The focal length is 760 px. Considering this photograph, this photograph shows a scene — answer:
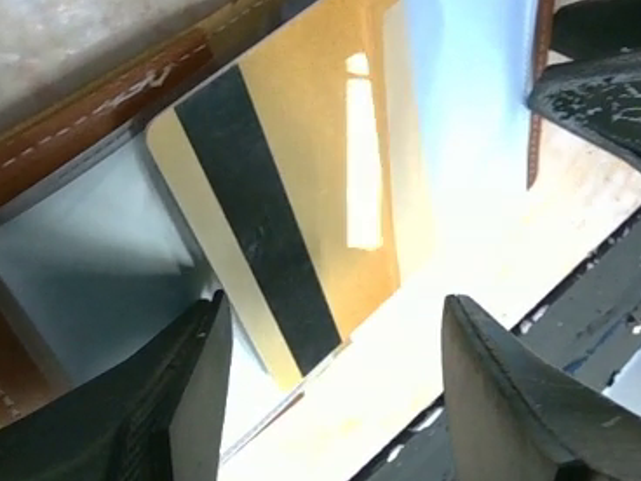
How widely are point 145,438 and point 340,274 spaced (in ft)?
0.28

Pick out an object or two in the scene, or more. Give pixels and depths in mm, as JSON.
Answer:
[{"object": "gold rectangular credit card", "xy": [314, 147], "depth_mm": 140}]

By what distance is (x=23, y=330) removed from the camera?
0.12 m

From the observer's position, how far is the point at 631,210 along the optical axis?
1.078 feet

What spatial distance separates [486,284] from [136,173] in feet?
0.53

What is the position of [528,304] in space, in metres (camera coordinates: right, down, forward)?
(0.080, 0.024, 0.291)

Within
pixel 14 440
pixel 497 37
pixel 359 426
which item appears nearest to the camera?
pixel 14 440

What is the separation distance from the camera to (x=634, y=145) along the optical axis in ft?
0.60

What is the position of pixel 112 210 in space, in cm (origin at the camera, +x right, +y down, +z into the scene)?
(-3.3, -0.5, 12.0)

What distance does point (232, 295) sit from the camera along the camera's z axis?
145 mm

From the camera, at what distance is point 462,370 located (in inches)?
4.79

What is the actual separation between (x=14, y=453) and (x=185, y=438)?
0.107 ft

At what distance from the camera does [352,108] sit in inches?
5.63

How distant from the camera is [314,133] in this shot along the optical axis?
0.455ft

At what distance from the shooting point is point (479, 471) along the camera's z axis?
0.11m

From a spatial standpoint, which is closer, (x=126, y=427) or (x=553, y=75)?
(x=126, y=427)

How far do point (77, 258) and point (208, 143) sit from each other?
28 mm

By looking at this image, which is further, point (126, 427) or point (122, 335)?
point (122, 335)
